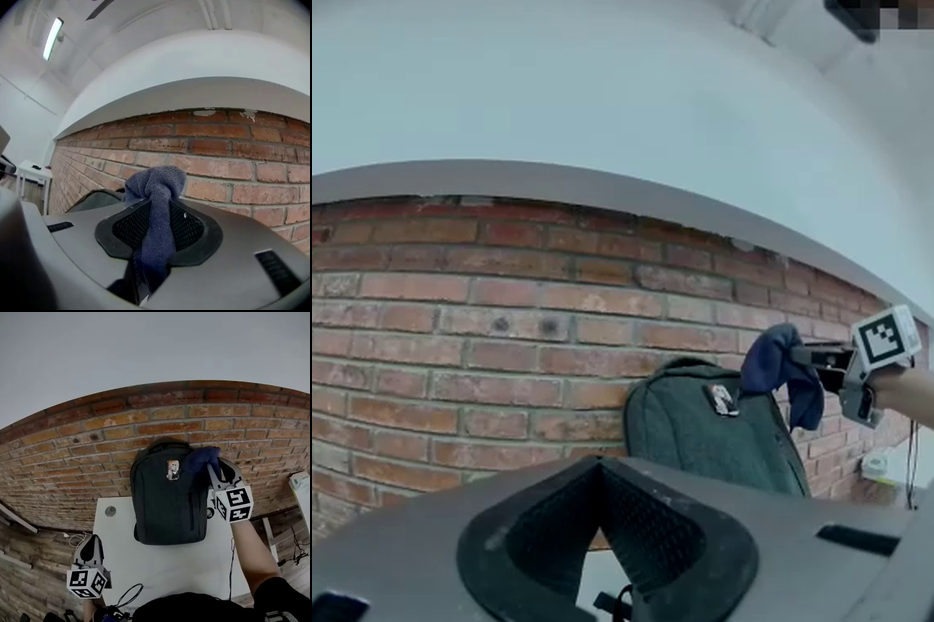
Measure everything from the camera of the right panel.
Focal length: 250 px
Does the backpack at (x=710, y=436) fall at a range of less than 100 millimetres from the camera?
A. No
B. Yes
A
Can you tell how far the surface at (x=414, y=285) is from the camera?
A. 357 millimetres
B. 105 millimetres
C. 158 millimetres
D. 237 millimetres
A
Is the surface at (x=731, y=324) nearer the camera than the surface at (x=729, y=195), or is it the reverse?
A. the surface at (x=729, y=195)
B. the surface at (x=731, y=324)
A
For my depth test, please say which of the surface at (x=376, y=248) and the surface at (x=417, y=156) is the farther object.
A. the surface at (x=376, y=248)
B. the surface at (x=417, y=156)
A
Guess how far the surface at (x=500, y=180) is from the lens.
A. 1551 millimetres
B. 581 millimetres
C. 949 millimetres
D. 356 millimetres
D
